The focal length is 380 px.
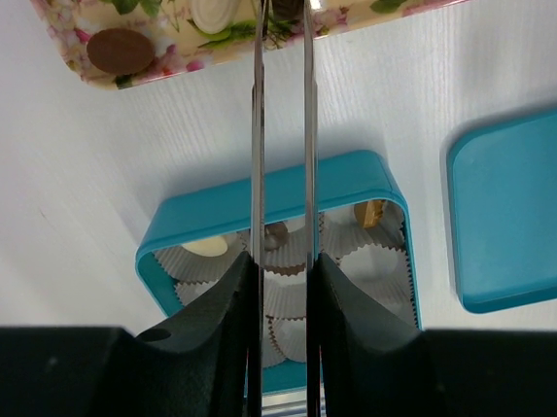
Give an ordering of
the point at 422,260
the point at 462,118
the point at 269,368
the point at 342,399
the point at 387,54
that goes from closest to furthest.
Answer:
the point at 342,399 < the point at 387,54 < the point at 462,118 < the point at 422,260 < the point at 269,368

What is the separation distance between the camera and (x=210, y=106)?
0.255 meters

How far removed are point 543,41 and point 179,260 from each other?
28.9 centimetres

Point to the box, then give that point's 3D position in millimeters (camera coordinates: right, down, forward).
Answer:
[365,176], at (55, -20, 241)

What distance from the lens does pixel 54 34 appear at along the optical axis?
217mm

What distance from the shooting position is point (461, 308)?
14.17 inches

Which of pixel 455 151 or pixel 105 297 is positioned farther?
pixel 105 297

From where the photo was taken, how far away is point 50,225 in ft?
1.022

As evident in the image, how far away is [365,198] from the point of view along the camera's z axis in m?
0.223

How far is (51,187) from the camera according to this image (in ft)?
0.955

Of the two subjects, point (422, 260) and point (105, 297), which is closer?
point (422, 260)

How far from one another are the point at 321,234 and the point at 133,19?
0.181 m

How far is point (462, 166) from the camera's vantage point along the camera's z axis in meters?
0.274

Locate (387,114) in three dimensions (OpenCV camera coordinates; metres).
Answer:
(0.073, -0.063, 0.255)

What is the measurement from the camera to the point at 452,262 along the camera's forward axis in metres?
0.328

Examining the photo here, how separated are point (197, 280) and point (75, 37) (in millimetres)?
183

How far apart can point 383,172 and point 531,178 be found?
0.422 feet

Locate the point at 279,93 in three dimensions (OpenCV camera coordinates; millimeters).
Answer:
(1, -74, 249)
